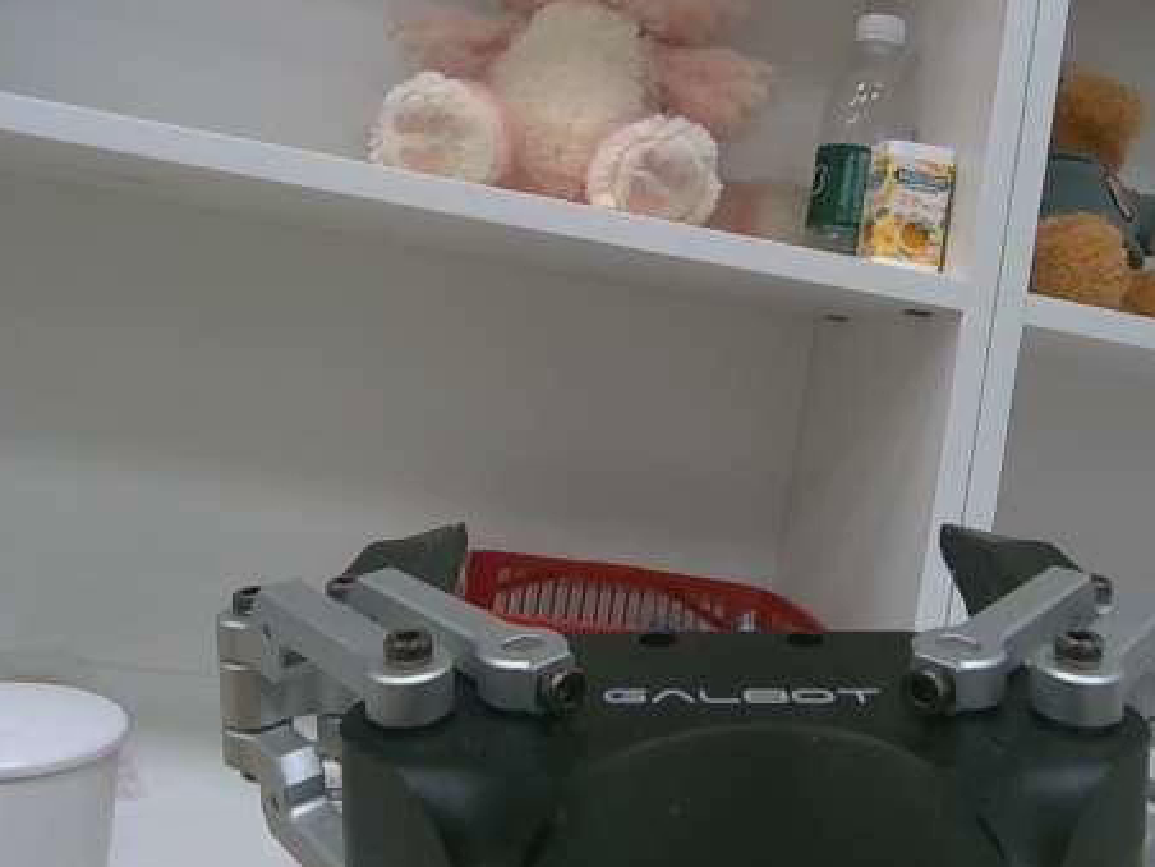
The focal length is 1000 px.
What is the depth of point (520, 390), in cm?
75.2
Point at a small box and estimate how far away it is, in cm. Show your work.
Position in the image: (905, 198)
Opposite edges: (864, 197), (950, 209)
Apparent size = √((950 − 864)² + (209 − 197)²) = 87 px
Real size ≈ 5.1 cm
Distance from the camera = focal length × real size ÷ apparent size = 1000 × 5.1 ÷ 87 = 58.6 cm
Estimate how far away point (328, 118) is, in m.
0.73
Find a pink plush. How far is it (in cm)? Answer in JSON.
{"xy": [594, 95], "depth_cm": 62.3}
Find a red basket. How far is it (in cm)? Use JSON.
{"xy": [563, 594], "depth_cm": 74.1}
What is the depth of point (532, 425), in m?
0.75
